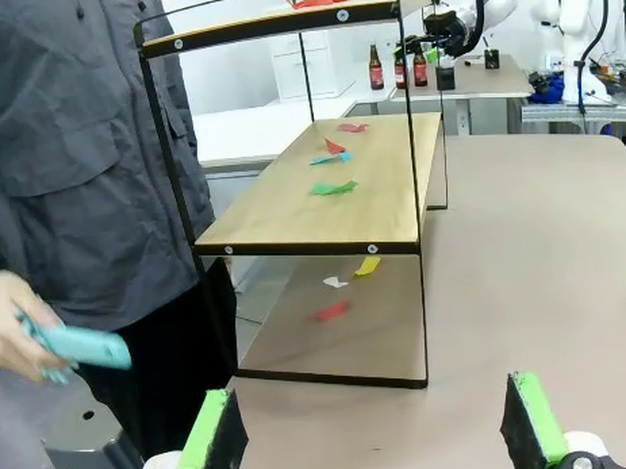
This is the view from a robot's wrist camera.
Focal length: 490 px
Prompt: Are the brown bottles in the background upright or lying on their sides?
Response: Upright

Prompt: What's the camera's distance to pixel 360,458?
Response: The z-distance from the camera to pixel 360,458 is 38.4 cm.

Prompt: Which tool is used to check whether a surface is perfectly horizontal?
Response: A spirit level

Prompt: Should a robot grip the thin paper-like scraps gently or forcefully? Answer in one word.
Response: Gently

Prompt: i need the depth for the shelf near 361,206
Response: Relative to the camera, the shelf near 361,206 sits at a depth of 44.7 cm.

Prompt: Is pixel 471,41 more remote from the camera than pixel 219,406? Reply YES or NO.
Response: YES.

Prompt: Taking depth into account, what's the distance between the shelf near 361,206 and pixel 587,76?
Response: The shelf near 361,206 and pixel 587,76 sit about 183.3 cm from each other.

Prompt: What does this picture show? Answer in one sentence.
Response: A person in a dark jacket holds a teal object beside a black-framed rack with wooden shelves scattered with colourful scraps, with robot arms and bottles in the background.

